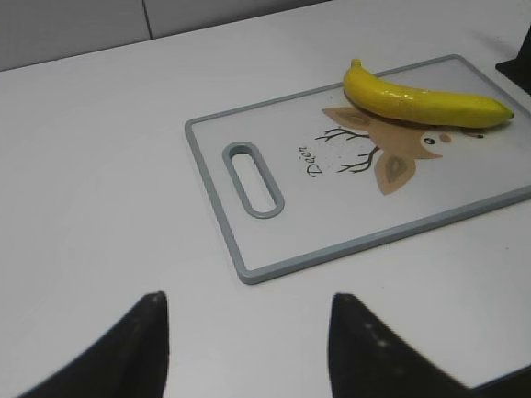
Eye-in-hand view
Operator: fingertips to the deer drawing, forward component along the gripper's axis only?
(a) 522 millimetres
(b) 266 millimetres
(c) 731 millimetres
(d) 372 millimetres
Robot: (d)
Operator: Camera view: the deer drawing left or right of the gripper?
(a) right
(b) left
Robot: (a)
